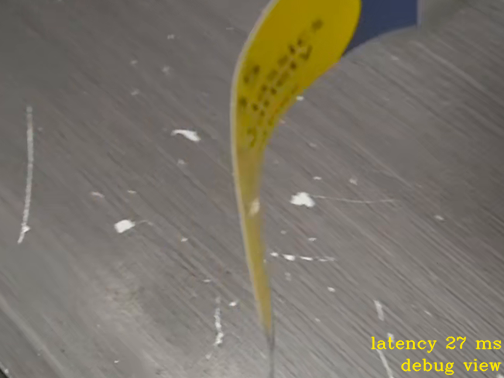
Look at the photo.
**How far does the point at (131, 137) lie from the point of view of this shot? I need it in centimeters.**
approx. 31 cm

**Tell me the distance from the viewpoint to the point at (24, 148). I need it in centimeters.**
approx. 33 cm

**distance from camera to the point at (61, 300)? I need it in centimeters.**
approx. 31 cm

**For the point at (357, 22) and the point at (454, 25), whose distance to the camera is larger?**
the point at (454, 25)

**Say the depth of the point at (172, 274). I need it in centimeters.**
approx. 29 cm

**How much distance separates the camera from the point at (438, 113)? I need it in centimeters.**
approx. 25 cm

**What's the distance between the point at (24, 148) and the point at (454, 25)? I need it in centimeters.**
approx. 25 cm

